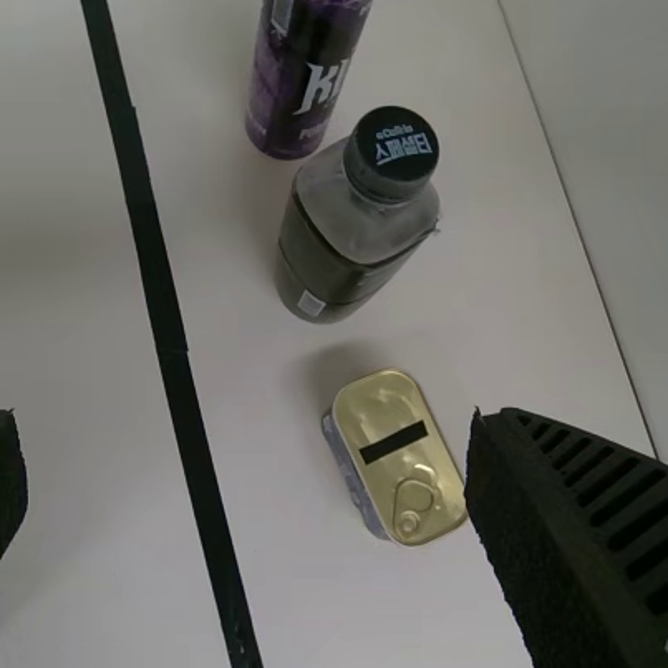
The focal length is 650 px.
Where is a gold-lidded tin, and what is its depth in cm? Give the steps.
Location: (400, 458)
Opposite edges: (356, 382), (432, 540)
Size in the image = sqrt((432 - 356)^2 + (540 - 382)^2) = 175 px
Physical size ≈ 10.0 cm
Distance from the camera = focal length * physical size / size in the image = 650 * 10.0 / 175 = 37.1 cm
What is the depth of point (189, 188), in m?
0.44
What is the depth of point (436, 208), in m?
0.33
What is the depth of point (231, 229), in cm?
44.0
